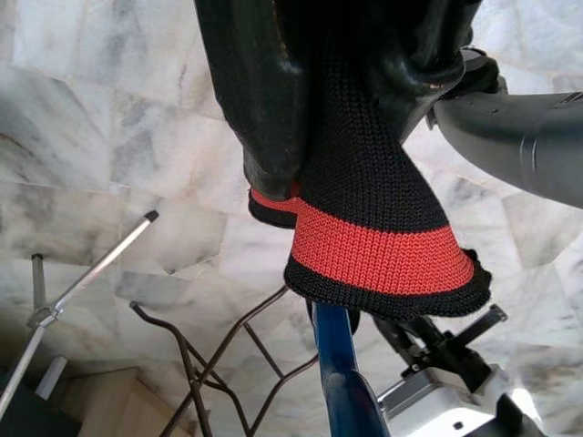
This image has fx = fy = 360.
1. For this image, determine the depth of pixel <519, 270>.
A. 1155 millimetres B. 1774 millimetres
A.
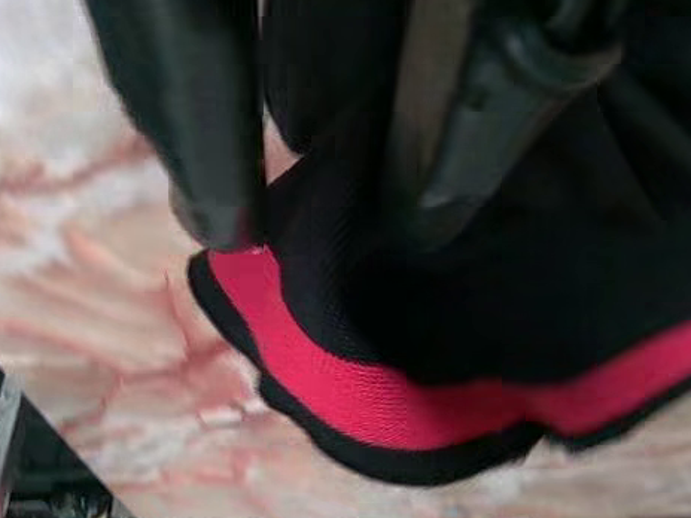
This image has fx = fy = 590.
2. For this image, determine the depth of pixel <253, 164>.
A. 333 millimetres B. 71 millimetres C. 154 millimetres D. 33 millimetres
B.
